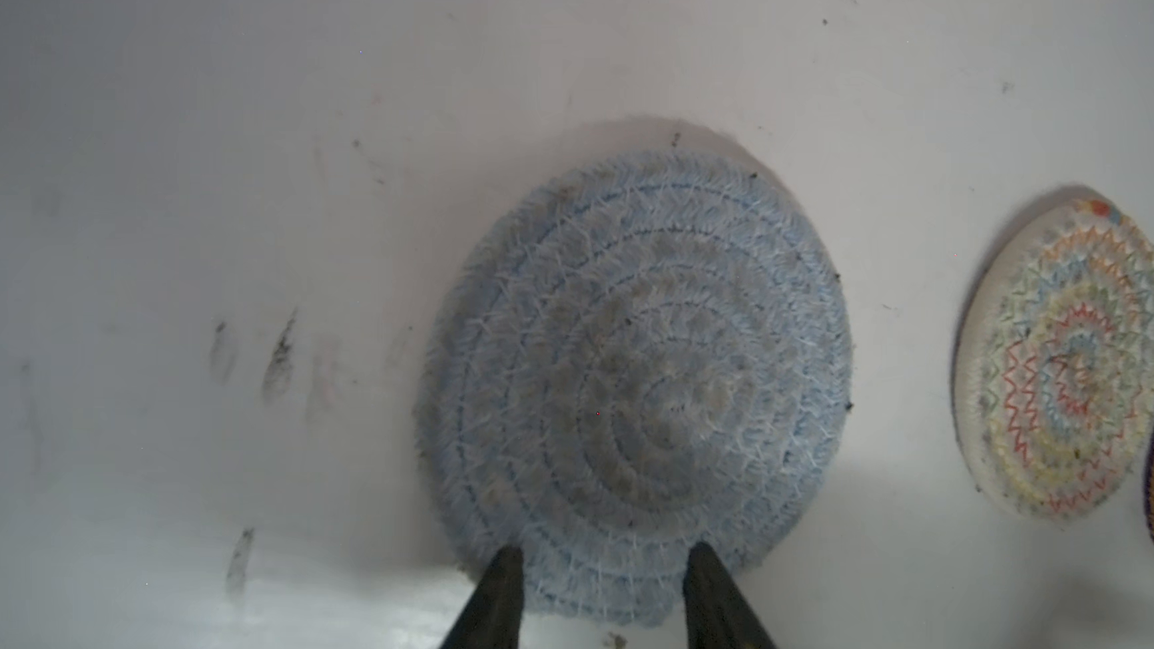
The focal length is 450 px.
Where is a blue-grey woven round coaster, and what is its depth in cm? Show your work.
Pixel: (634, 393)
Endpoints: (597, 619), (673, 152)
Size in pixels = √((673 - 597)² + (619 - 152)²) = 473 px
True size ≈ 10.6 cm
Depth = focal length · true size / size in pixels = 450 · 10.6 / 473 = 10.1 cm
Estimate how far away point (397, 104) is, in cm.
8.5
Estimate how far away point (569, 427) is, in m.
0.101
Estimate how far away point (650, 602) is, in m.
0.115
